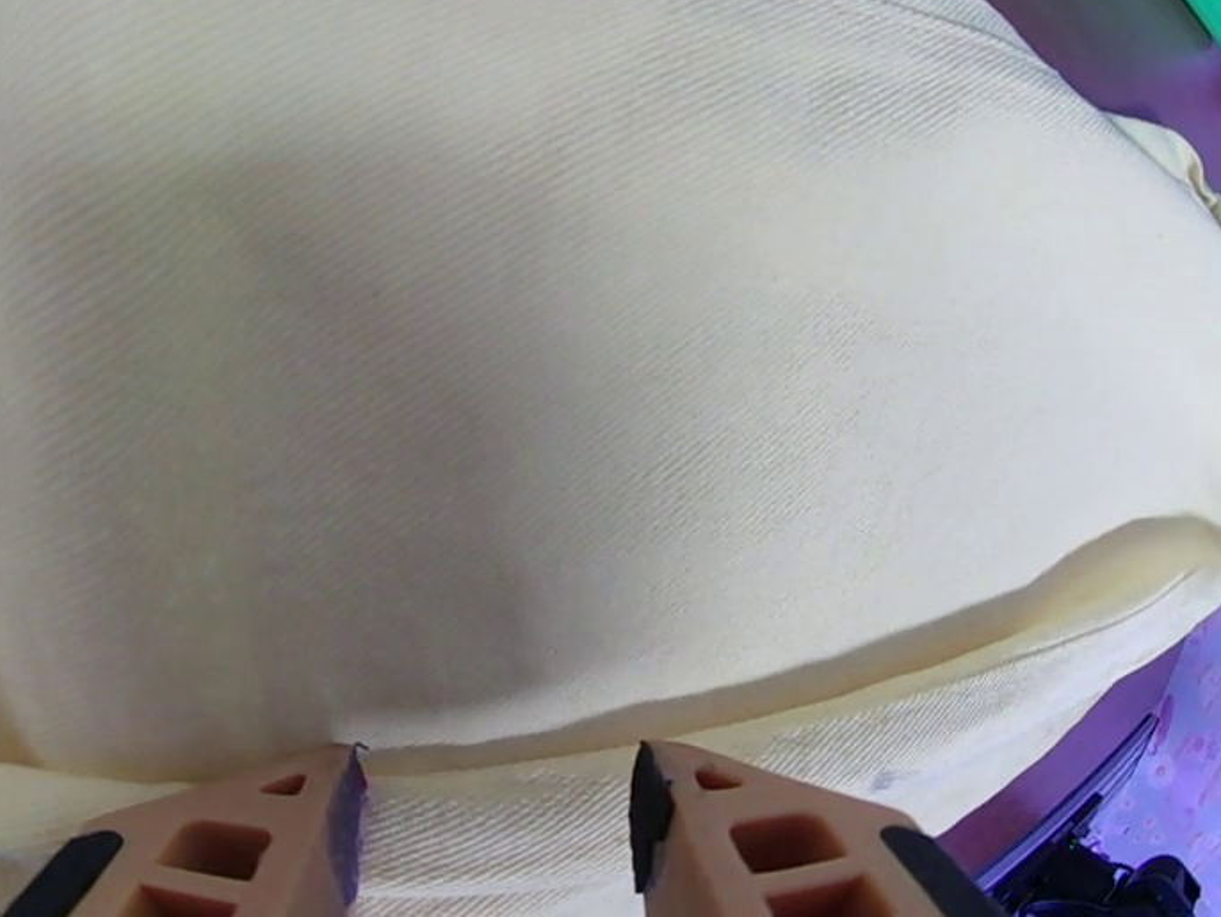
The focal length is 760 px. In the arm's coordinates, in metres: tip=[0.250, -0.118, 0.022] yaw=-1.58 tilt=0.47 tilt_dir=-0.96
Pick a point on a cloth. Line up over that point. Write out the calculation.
Cloth: at (495, 314)
Spot straight below the gripper: (491, 713)
Error right in the image: about 0.000 m
Error up in the image: about 0.057 m
Image right, in the arm's axes = (cos(yaw), sin(yaw)) = (cos(-1.58), sin(-1.58)) = (-0.009, -1.000)
Image up, in the arm's axes = (-sin(yaw), cos(yaw)) = (1.000, -0.009)
Move = error right * image right + error up * image up = 0.000 * (-0.009, -1.000) + 0.057 * (1.000, -0.009) = (0.057, -0.001) m
New position = tip + move = (0.250, -0.118) + (0.057, -0.001) = (0.307, -0.119) m
Distance to move = sqrt(0.057^2 + (-0.001)^2) = 0.057 m
Lined up already (within 0.02 m)? 0.057 >= 0.02, so no
